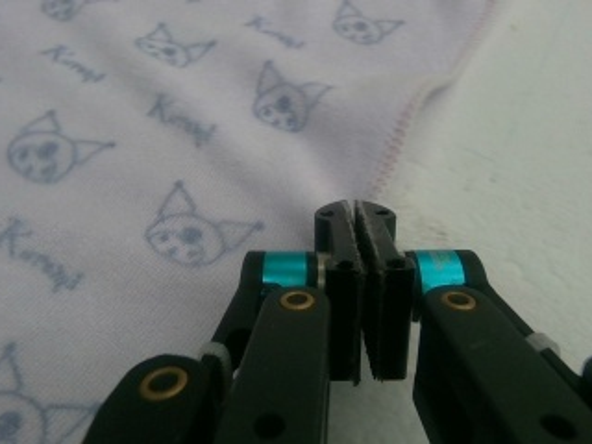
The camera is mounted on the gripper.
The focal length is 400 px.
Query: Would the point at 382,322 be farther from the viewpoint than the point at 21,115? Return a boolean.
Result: False
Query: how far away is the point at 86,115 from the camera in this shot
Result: Approx. 14.0 cm
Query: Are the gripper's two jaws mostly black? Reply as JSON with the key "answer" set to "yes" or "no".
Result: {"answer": "yes"}
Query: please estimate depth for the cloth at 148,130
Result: Approx. 13.7 cm
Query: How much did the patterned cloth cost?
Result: Can't tell from the photo.
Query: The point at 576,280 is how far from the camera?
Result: Approx. 11.2 cm
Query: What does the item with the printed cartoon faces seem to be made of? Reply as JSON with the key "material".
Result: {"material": "fabric"}
